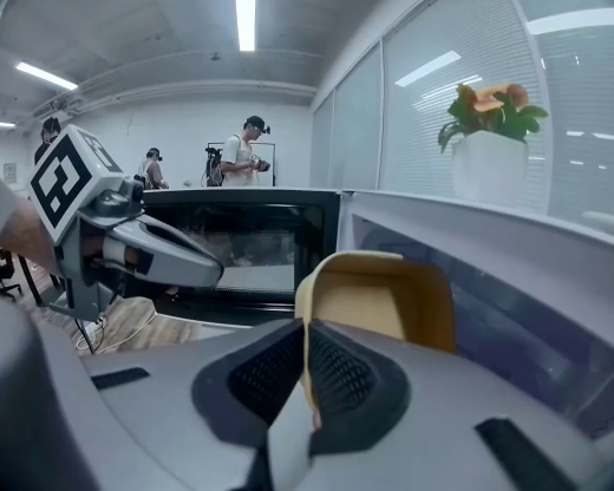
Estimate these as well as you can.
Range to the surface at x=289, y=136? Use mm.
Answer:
About 2934 mm.
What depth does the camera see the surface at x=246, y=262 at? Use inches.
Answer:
About 10.9 in.
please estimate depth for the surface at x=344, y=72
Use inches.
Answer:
About 60.7 in.
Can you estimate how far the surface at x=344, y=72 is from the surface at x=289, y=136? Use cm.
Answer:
About 159.0 cm.
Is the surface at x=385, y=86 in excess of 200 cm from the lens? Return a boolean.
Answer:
False
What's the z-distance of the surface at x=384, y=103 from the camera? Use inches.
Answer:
About 42.8 in.
